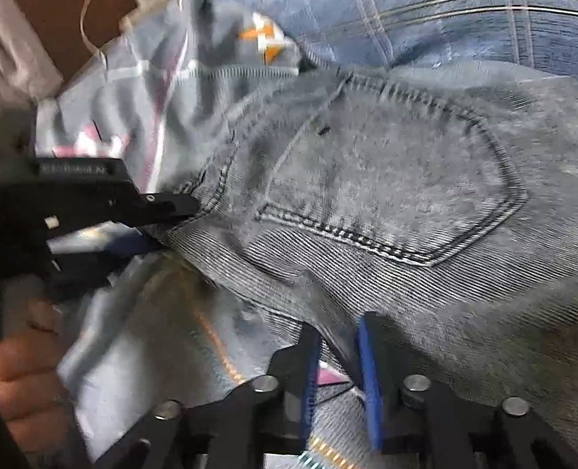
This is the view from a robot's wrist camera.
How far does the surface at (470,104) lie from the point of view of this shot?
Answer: approximately 171 mm
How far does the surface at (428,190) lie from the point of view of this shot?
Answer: approximately 156 mm
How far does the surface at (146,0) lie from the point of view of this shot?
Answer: approximately 454 mm
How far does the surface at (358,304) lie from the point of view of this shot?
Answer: approximately 140 mm
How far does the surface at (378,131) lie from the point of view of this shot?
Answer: approximately 193 mm
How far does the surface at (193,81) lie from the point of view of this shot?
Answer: approximately 346 mm
